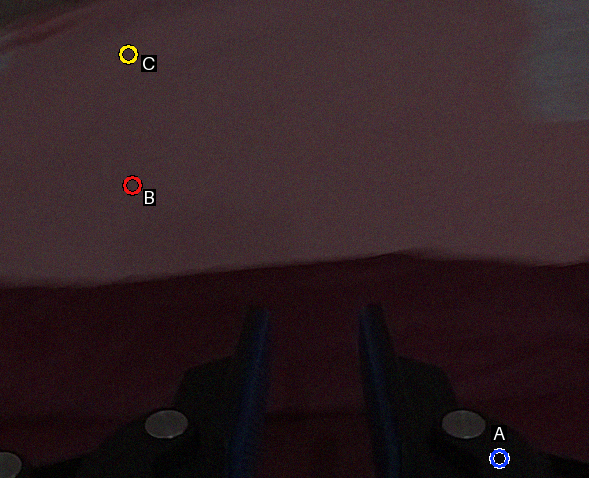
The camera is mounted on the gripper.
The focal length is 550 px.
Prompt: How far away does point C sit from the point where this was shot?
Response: 44.8 cm

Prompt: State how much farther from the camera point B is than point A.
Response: 29.0 cm

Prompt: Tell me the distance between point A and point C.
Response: 45.7 cm

